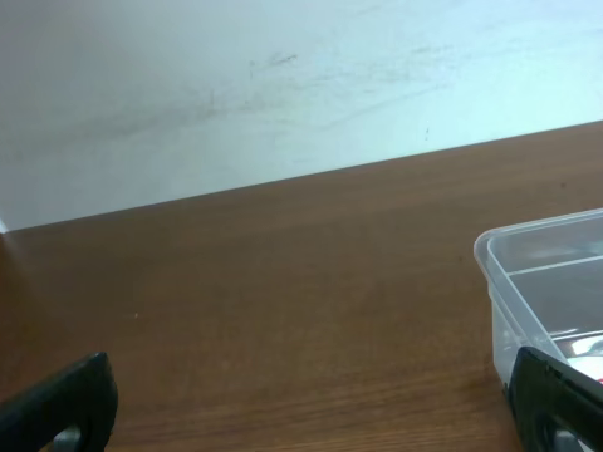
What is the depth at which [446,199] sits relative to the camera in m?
0.486

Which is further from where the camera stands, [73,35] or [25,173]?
[25,173]

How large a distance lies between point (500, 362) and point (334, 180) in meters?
0.379

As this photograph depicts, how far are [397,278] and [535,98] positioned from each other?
395 mm

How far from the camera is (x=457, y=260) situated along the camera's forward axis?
0.383 m

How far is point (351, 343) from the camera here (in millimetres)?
325

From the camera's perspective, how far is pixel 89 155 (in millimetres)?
656

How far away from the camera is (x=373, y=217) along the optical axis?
0.484 m

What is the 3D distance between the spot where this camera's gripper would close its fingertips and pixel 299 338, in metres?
0.253

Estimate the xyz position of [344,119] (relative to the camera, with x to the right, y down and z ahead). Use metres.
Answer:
(0.065, -0.159, 0.610)

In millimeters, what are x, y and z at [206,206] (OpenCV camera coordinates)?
(-141, -29, 616)

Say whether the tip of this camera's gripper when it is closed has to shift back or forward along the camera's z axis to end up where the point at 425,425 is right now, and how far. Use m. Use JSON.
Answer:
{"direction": "forward", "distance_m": 0.158}

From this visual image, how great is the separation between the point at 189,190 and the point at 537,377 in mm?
647

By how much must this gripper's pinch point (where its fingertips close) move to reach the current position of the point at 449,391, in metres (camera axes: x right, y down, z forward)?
(0.096, 0.077, 0.173)

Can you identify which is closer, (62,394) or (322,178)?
(62,394)

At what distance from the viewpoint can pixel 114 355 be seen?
0.373m

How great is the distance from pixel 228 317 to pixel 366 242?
16.5 centimetres

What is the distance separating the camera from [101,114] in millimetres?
625

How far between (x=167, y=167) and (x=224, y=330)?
37.5 cm

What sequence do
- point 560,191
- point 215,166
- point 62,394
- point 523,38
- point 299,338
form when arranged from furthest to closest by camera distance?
point 215,166
point 523,38
point 560,191
point 299,338
point 62,394

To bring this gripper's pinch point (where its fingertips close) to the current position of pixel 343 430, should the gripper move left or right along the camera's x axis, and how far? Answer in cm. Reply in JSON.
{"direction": "right", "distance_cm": 2.5}

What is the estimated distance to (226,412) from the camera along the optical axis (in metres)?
0.295

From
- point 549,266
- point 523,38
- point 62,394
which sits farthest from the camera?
point 523,38

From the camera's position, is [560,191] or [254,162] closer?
[560,191]

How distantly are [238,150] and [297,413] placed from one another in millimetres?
448

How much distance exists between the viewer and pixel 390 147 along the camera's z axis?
2.056 ft

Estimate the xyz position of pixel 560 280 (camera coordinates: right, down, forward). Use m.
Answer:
(0.186, 0.039, 0.283)
